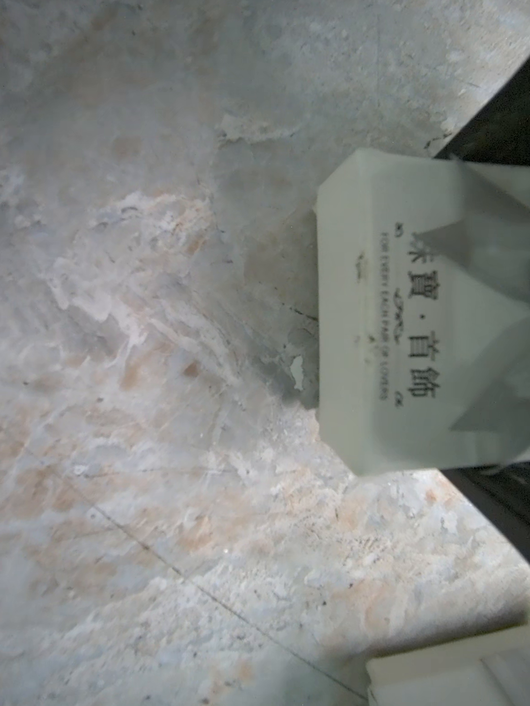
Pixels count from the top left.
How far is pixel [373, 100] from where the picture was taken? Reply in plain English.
Estimated at 97 millimetres.

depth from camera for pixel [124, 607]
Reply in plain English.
Estimated at 108 millimetres.

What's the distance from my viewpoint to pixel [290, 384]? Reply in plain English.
I'd say 106 millimetres.

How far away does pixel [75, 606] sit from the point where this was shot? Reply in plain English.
The depth is 106 millimetres.

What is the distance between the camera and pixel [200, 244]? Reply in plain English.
That's 95 millimetres.

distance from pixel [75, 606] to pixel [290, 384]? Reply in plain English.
Somewhere around 93 millimetres.

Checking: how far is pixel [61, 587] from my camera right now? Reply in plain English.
Maybe 104 millimetres.

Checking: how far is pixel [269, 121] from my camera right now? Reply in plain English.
I'd estimate 93 millimetres.

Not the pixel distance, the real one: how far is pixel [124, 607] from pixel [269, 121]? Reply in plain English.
Just about 164 millimetres.

